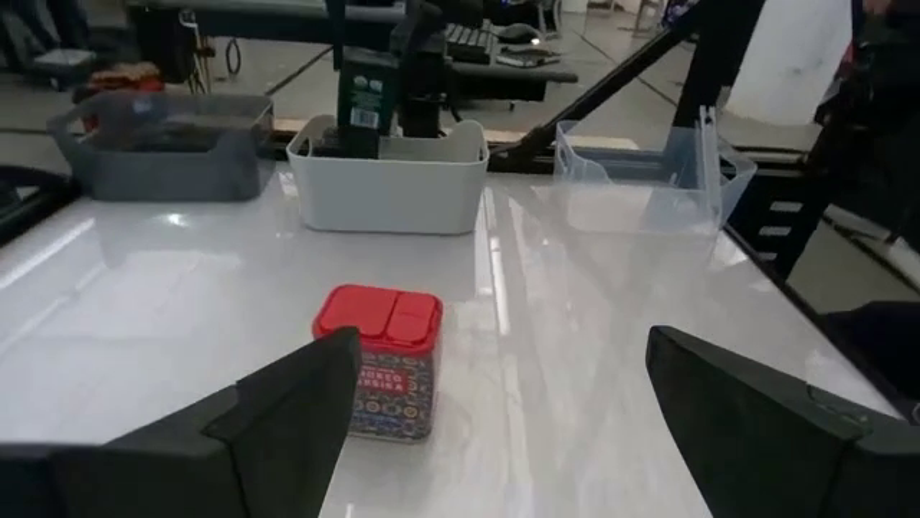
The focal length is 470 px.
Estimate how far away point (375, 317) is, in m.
0.25
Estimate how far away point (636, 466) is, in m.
0.28
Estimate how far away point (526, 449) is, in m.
0.28
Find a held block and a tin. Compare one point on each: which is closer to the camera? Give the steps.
Held block: at (365, 88), depth ≈ 46.7 cm
Tin: at (377, 359), depth ≈ 23.9 cm
Compare the depths: 23.9 < 46.7
Closer: tin
